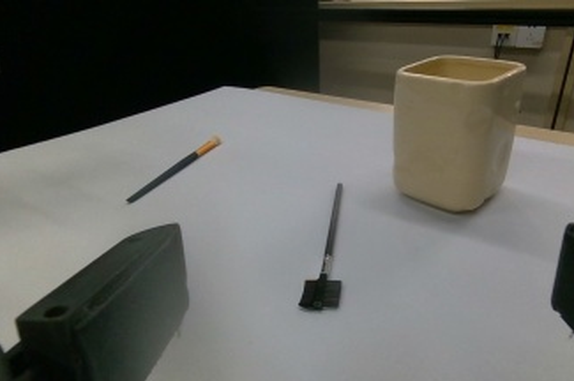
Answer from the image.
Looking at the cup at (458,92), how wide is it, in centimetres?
9.5

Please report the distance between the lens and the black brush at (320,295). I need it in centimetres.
24.6

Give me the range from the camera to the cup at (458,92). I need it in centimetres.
26.7

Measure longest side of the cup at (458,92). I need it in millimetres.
135

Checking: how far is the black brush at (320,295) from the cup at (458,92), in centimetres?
16.8

